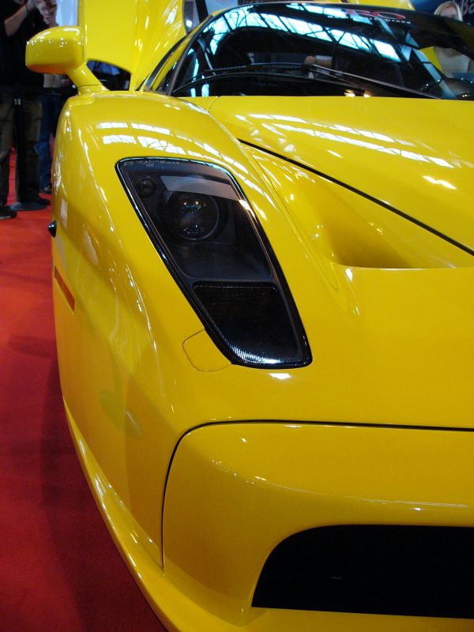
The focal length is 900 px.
Can you estimate how long the windshield wiper near [301, 76] is in metres? Round it.
That's around 0.7 meters.
Depth-wise, the windshield wiper near [301, 76] or the headlight lens near [218, 259]: which comes first?
The headlight lens is the nearer one.
Give the depth of the side mirror near [62, 56] relative to the camera. Use metres. Round it.
The camera is 2.7 meters from the side mirror near [62, 56].
